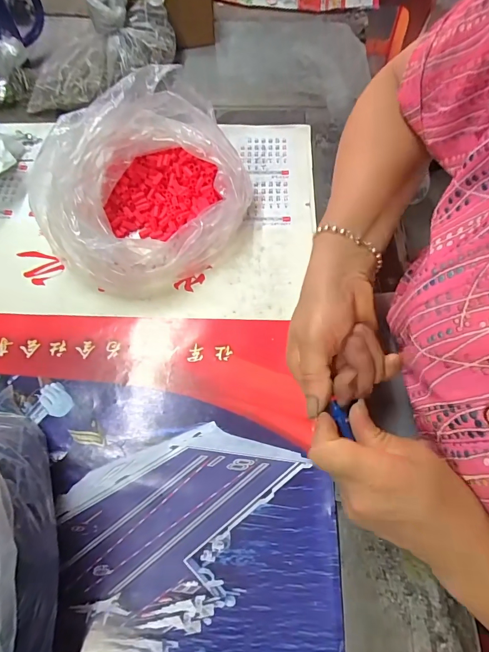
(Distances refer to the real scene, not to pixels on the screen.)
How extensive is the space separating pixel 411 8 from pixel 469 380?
47.09 inches

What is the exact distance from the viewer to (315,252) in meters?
0.306

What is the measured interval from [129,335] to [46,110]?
0.351m

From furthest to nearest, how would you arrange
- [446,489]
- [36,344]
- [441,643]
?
[36,344] > [441,643] > [446,489]

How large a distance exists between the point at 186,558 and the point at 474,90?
0.393m

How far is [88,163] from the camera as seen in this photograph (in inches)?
15.27

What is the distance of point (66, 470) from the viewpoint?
32.1 cm

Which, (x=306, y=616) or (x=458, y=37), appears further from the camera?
(x=306, y=616)

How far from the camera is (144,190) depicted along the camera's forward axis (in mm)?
429

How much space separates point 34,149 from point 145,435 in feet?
1.318

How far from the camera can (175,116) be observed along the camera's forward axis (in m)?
0.423

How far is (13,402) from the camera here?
13.47 inches

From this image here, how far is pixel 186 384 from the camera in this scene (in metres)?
0.356

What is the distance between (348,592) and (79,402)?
277mm

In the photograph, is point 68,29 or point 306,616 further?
point 68,29

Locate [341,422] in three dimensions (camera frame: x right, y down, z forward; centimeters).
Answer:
(6.9, 6.9, 26.6)

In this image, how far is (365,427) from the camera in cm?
25.8

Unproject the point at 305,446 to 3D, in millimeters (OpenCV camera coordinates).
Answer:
(54, 107, 329)

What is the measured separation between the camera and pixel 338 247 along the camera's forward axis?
300mm

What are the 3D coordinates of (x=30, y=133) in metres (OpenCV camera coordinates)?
(-0.277, -0.249, 0.479)

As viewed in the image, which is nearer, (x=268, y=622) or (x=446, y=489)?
(x=446, y=489)

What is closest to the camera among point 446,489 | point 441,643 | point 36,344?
point 446,489

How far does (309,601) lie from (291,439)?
0.120m
